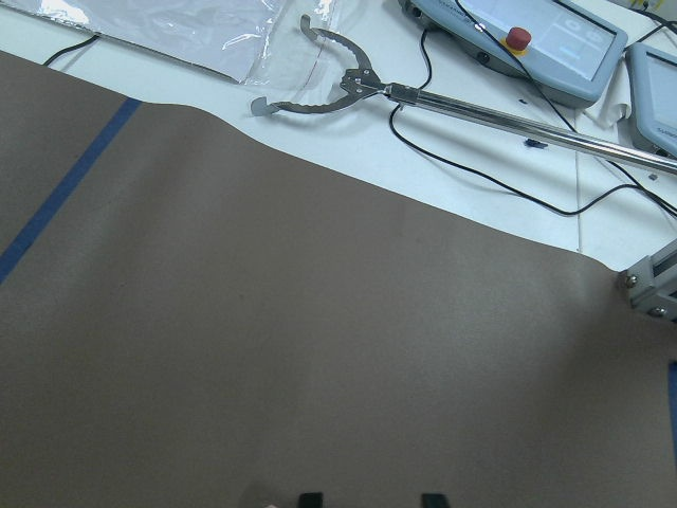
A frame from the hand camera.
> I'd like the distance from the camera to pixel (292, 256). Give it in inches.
The depth is 11.9 inches.
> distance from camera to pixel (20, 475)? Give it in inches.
8.4 inches from the camera.
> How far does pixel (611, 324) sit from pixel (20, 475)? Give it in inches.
Best guess: 13.7 inches.
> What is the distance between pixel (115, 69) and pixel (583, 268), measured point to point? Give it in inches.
I'd say 18.6 inches.
